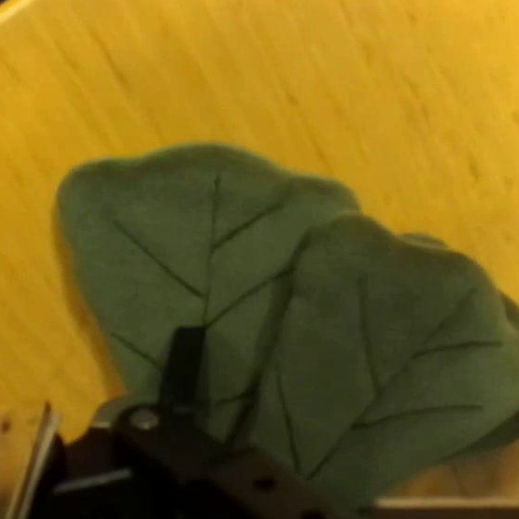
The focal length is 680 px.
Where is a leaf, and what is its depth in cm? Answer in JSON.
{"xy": [185, 218], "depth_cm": 15.4}
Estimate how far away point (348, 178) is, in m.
0.157
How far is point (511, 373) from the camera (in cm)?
15.8
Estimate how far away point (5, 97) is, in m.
0.145
